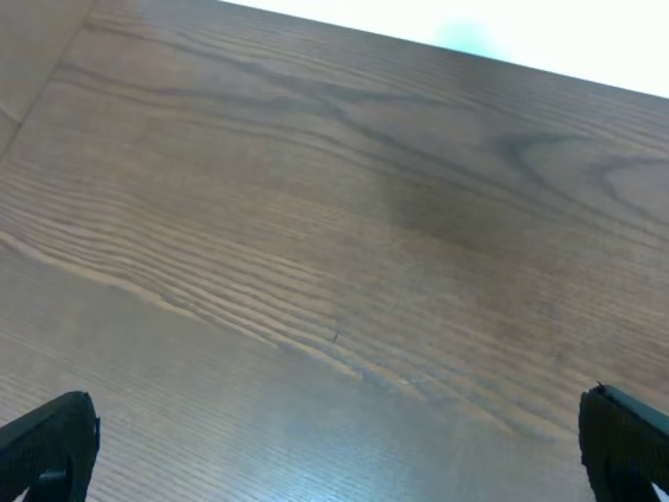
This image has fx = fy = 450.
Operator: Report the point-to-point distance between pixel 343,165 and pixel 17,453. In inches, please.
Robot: roughly 16.4 in
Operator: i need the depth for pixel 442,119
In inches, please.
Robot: roughly 18.3 in
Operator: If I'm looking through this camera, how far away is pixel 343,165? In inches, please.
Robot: roughly 18.3 in
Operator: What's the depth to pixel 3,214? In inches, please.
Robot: roughly 19.7 in
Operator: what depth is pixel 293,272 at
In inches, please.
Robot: roughly 17.2 in
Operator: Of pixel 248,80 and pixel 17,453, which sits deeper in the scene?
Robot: pixel 248,80
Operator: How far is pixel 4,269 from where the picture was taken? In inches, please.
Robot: roughly 18.8 in
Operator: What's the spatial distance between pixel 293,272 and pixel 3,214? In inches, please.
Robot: roughly 13.0 in
